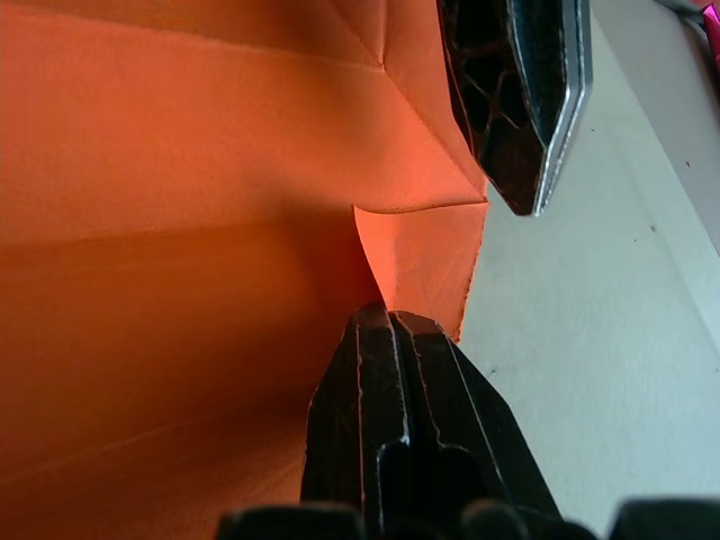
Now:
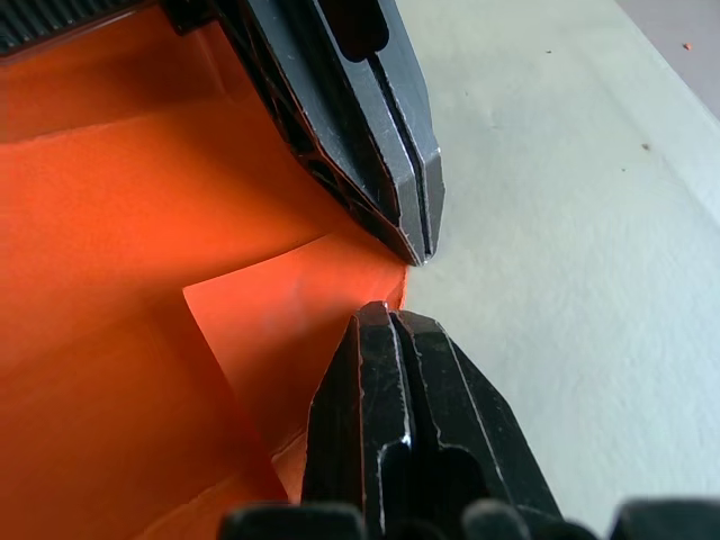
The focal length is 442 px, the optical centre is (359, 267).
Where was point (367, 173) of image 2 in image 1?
moved
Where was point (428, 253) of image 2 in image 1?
moved
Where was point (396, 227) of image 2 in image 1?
moved
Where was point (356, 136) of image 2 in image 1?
moved
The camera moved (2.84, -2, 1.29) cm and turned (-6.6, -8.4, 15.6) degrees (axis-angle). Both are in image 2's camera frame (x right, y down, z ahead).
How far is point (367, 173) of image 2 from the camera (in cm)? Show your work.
In image 1: it moved, so can't triangulate
Depth by eye ≈ 9.5 cm
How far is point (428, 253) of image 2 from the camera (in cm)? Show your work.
In image 1: it moved, so can't triangulate
Depth by eye ≈ 11.2 cm
